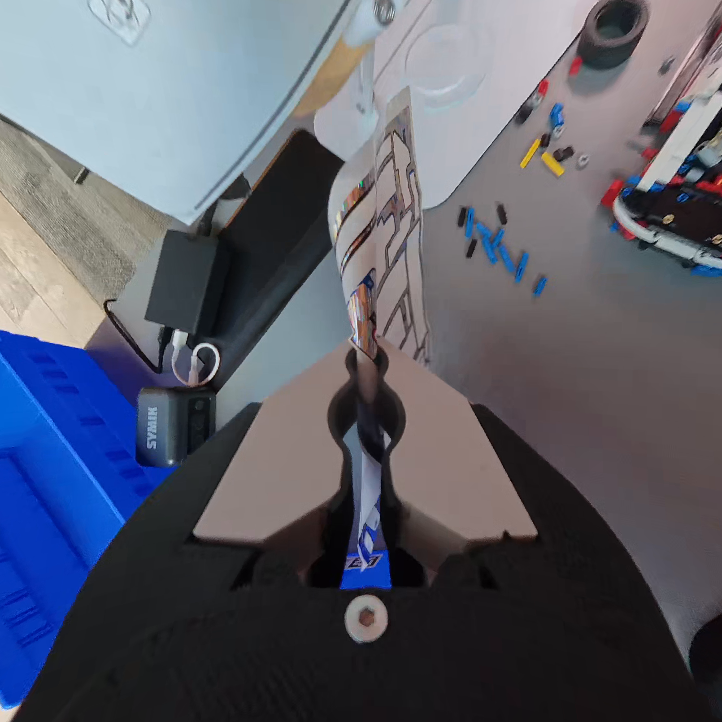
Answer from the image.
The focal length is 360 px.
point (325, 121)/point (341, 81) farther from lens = Point (325, 121)
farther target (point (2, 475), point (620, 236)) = Point (2, 475)
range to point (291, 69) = 7.1 in
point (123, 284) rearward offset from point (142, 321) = 36.4 in
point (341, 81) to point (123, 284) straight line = 56.5 in
